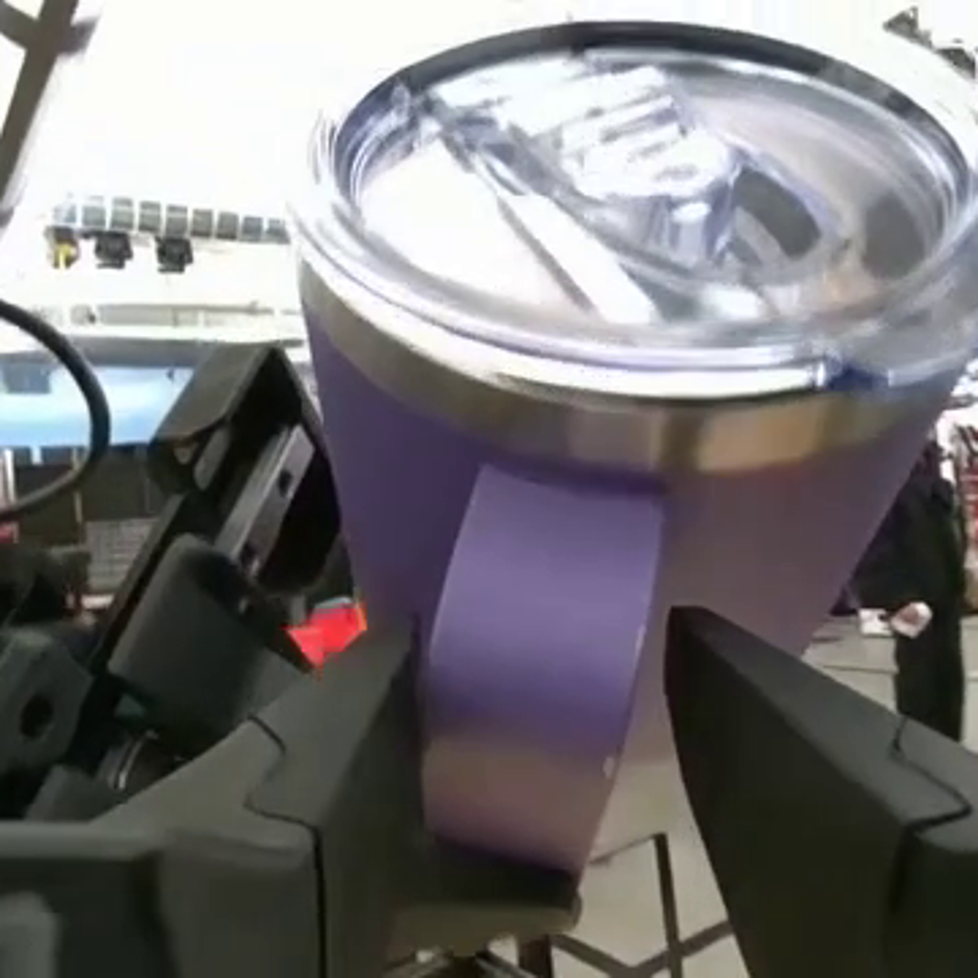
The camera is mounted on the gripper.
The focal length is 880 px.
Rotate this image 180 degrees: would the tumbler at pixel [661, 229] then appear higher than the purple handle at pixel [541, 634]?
No
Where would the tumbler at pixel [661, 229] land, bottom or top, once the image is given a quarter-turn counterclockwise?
Top
